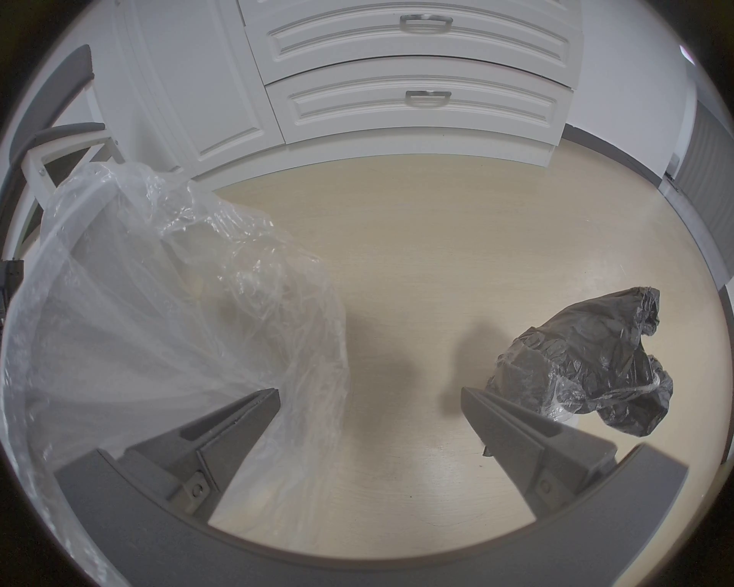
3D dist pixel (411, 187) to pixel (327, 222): 199mm
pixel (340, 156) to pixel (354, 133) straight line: 82mm
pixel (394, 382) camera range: 209mm
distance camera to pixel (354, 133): 448mm
